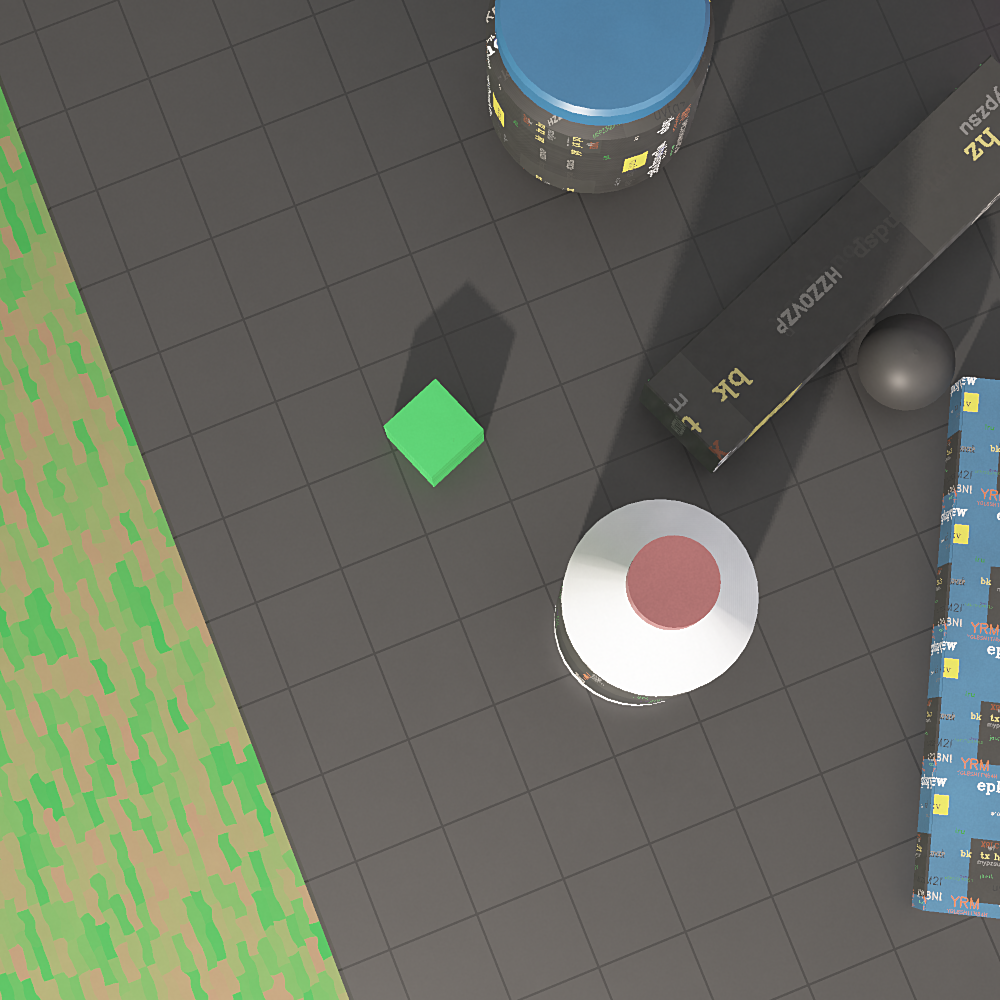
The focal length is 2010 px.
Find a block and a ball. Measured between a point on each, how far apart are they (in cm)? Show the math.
Block: pixel (434, 432), depth ≈ 81.6 cm
Ball: pixel (906, 361), depth ≈ 80.9 cm
Difference in the image plane ≈ 19.2 cm
Depth difference = 81.6 - 80.9 = 0.7 cm
Distance = √(difference in the image plane² + depth difference²) = √(19.2² + 0.7²) = 19.2 cm
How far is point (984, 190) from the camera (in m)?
0.819
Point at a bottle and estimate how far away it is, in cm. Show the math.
Location: (655, 602)
Opposite edges: (613, 511), (692, 689)
Apparent size = √((692 - 613)² + (689 - 511)²) = 195 px
Actual size ≈ 6.8 cm
Depth = focal length · actual size / apparent size = 2010 · 6.8 / 195 = 70.1 cm
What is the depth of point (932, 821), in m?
0.801
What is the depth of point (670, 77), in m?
0.763
